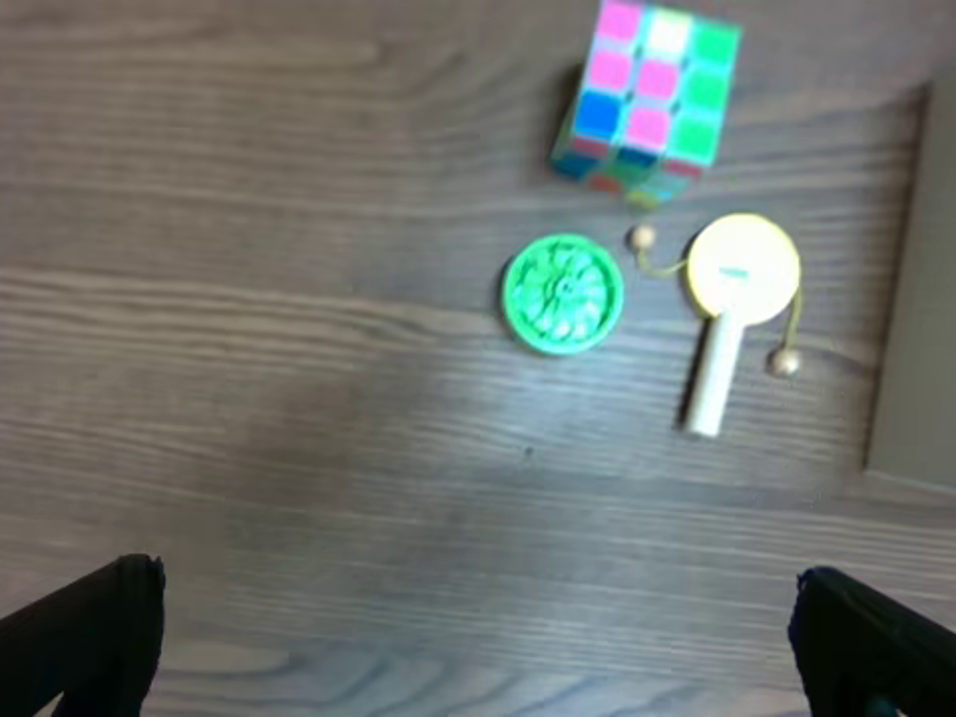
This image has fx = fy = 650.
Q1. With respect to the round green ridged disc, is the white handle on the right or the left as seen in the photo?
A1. right

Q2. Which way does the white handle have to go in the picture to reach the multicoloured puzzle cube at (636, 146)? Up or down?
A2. up

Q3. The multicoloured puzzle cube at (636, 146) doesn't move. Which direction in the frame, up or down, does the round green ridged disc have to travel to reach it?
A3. up

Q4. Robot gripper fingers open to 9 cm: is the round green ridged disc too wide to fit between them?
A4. No.

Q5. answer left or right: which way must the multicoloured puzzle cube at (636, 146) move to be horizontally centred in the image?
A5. left

